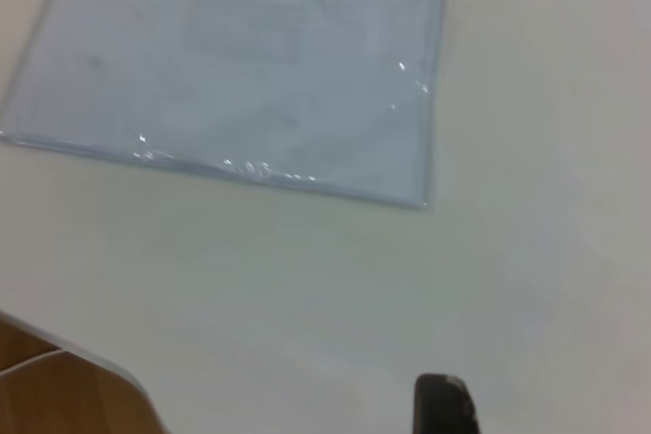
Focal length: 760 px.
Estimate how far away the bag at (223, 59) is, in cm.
58.9
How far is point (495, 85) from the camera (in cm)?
60.7
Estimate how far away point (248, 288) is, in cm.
49.9
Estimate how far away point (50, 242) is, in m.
0.505
